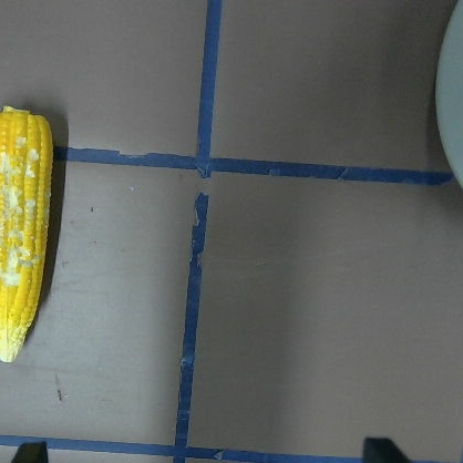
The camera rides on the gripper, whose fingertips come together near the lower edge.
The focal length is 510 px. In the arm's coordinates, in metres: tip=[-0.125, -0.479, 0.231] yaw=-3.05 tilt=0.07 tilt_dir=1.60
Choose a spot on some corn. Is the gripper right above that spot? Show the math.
Corn: at (14, 141)
Spot straight below the gripper: (180, 285)
Error right in the image ≈ -0.106 m
Error up in the image ≈ 0.108 m
Image right, in the arm's axes = (cos(yaw), sin(yaw)) = (cos(-3.05), sin(-3.05)) = (-0.996, -0.091)
Image up, in the arm's axes = (-sin(yaw), cos(yaw)) = (0.091, -0.996)
Move = error right · image right + error up · image up = -0.106 · (-0.996, -0.091) + 0.108 · (0.091, -0.996) = (0.115, -0.098) m
Target = tip + move = (-0.125, -0.479) + (0.115, -0.098) = (-0.010, -0.577) m
Length of the move = √(0.115² + (-0.098)²) = 0.151 m
Lined up (within 0.02 m)? 0.151 ≥ 0.02, so no
